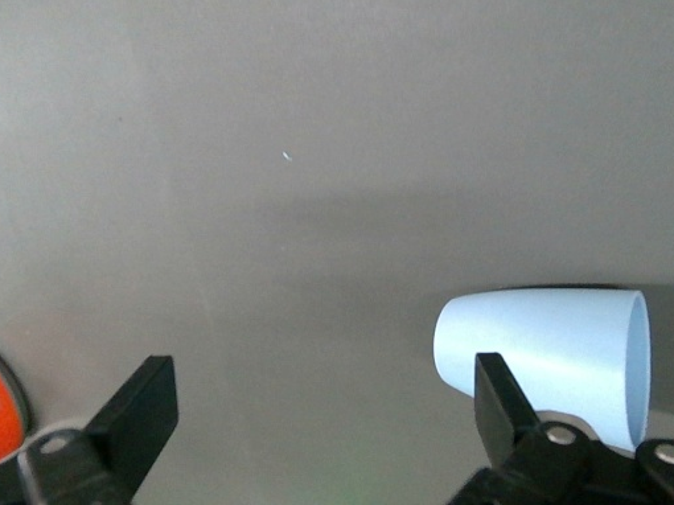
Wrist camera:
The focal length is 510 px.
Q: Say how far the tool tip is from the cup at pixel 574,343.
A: About 5.8 inches
